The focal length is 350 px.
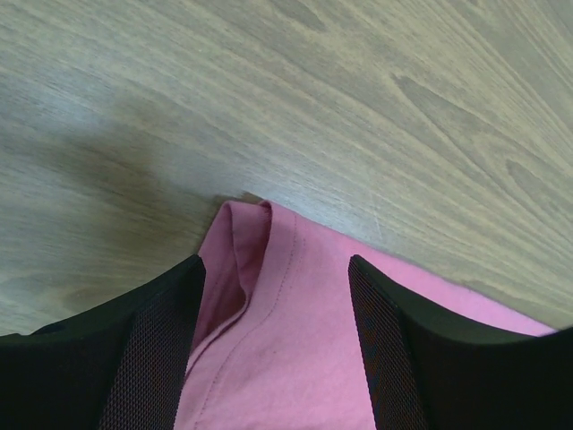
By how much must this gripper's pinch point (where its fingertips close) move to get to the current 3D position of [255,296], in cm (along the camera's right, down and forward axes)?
(-1.1, 2.2, 2.9)

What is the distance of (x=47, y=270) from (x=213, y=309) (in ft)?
0.242

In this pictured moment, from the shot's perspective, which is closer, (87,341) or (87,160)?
(87,341)

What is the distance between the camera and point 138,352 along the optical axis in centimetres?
8.2

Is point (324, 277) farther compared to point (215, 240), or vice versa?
point (324, 277)

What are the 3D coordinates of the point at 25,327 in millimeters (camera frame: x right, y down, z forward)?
(-110, 45, 145)

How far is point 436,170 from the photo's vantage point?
0.232 m

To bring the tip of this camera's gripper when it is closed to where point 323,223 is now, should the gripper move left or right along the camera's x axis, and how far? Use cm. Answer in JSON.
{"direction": "right", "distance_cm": 2.5}

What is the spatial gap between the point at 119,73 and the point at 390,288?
135mm

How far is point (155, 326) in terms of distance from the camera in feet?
0.303

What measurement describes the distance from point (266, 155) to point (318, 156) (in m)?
0.030

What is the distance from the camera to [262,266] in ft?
0.577

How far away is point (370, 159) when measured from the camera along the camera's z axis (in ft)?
0.675

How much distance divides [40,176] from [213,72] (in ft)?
0.277

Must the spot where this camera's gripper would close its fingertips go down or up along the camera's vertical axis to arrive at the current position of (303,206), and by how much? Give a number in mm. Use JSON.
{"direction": "up", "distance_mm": 24}

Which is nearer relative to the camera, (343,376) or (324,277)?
(324,277)

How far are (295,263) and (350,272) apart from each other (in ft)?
0.164

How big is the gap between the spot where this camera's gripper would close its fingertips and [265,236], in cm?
2.9

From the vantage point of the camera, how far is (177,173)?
160mm

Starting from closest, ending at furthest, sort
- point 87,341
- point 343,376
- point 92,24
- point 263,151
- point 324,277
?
point 87,341
point 92,24
point 263,151
point 324,277
point 343,376

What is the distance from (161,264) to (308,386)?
0.383 feet

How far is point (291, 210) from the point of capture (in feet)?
0.616

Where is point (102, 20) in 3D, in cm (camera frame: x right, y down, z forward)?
(-7.4, -7.9, 13.8)

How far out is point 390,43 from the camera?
0.198 m

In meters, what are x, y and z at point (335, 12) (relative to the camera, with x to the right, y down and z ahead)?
(0.024, -0.107, 0.180)

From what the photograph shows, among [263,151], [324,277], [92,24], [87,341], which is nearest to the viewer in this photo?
[87,341]

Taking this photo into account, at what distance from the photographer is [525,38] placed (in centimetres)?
24.6
